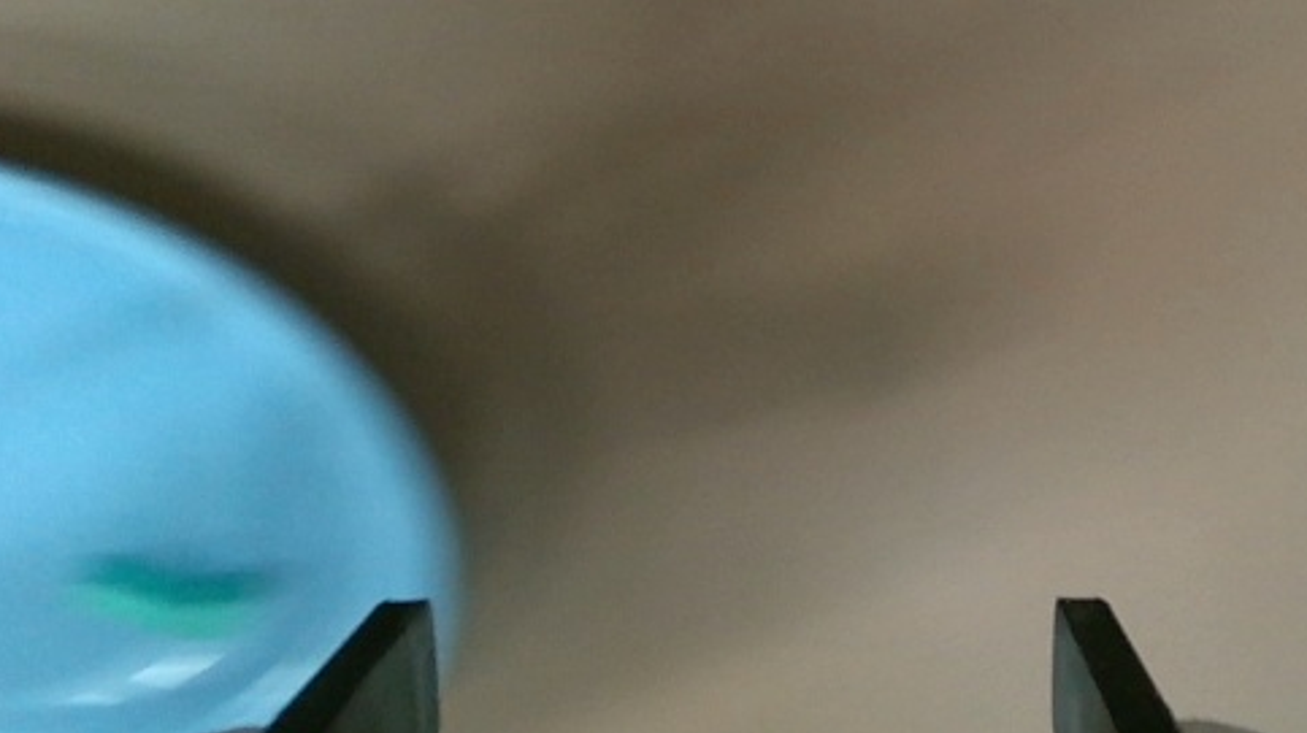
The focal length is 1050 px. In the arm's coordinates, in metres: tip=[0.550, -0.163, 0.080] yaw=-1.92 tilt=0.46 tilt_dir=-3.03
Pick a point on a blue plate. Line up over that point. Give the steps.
Blue plate: pixel (190, 490)
Going straight down, the gripper lands at: (686, 326)
Error right in the picture ~ -0.108 m
Error up in the picture ~ -0.020 m
Picture right, in the arm's axes = (cos(yaw), sin(yaw)) = (cos(-1.92), sin(-1.92)) = (-0.342, -0.940)
Picture up, in the arm's axes = (-sin(yaw), cos(yaw)) = (0.940, -0.342)
Move = error right * picture right + error up * picture up = -0.108 * (-0.342, -0.940) + (-0.020) * (0.940, -0.342) = (0.018, 0.108) m
Goal = tip + move = (0.550, -0.163) + (0.018, 0.108) = (0.568, -0.055) m
Length of the move = sqrt(0.018**2 + 0.108**2) = 0.109 m
Lined up to begin with (within 0.02 m)? 0.109 >= 0.02, so no
